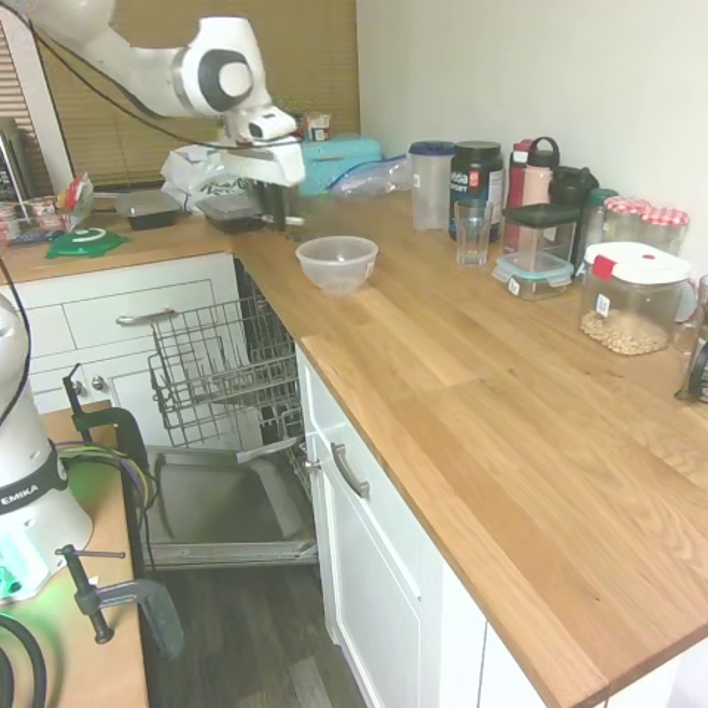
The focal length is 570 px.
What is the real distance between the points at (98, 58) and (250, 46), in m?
0.223
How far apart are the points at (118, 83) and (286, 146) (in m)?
0.253
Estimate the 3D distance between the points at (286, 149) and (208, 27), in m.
0.200
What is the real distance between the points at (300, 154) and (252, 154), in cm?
9.6
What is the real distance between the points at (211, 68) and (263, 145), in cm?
14.5
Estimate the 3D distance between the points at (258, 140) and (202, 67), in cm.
14.8
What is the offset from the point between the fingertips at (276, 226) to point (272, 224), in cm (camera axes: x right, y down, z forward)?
-0.7, -0.1, -0.7
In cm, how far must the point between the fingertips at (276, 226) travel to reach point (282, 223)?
1.4
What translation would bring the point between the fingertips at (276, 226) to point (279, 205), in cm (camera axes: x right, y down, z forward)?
1.2, -3.2, -2.9
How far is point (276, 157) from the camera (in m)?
0.949
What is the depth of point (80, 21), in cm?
65.0
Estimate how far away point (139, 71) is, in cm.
84.8
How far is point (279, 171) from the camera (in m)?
0.966
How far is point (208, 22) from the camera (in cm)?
86.0
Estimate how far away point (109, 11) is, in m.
0.667
